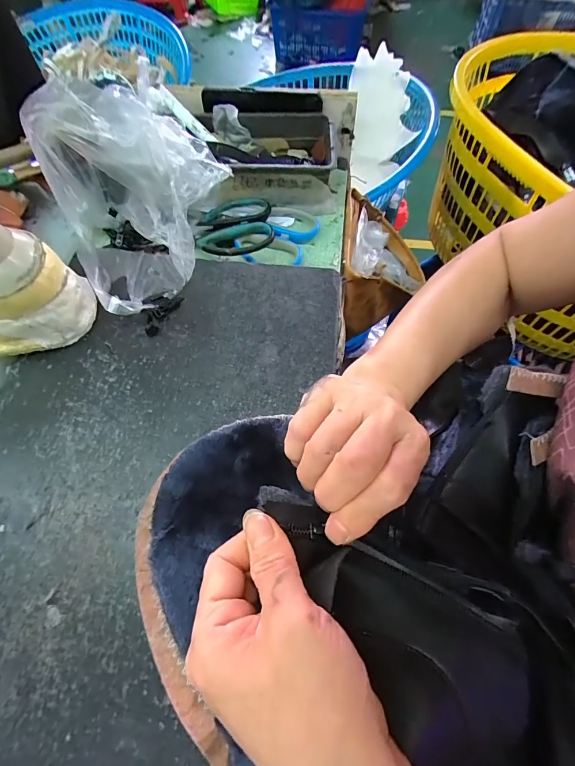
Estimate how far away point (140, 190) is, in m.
0.295
